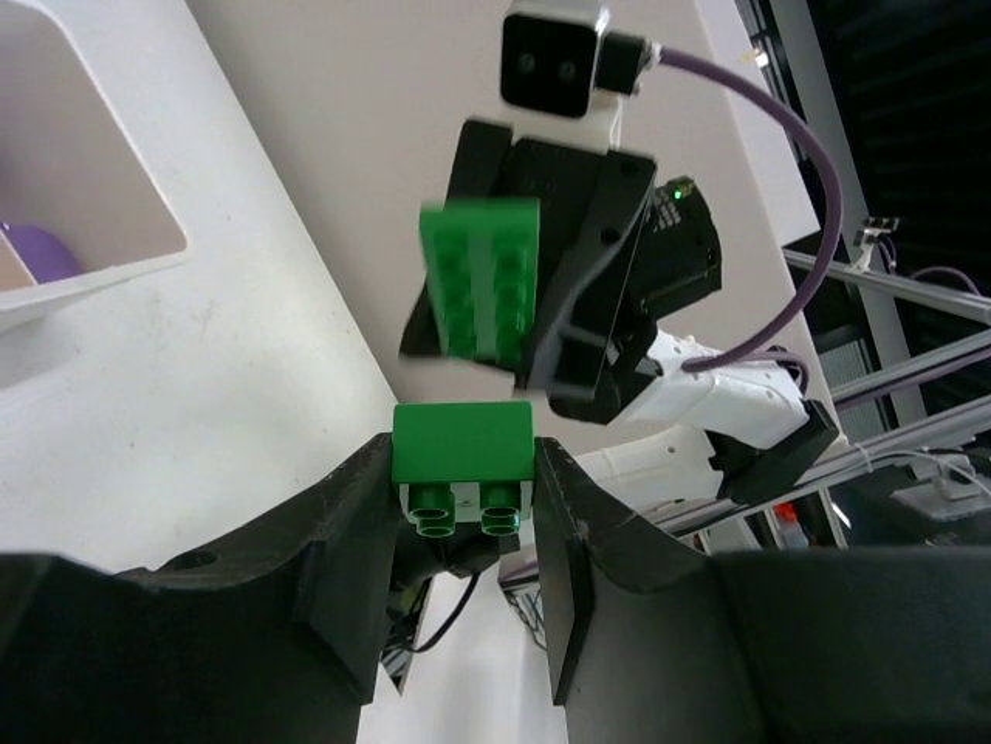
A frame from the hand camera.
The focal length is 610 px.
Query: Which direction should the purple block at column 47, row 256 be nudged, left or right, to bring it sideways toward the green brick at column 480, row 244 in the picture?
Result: right
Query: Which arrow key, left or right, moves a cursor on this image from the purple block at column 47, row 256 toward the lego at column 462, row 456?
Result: right
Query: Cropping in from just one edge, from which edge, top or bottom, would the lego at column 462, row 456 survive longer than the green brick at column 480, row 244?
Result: top
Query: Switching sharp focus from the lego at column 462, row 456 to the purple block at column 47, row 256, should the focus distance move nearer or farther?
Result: farther
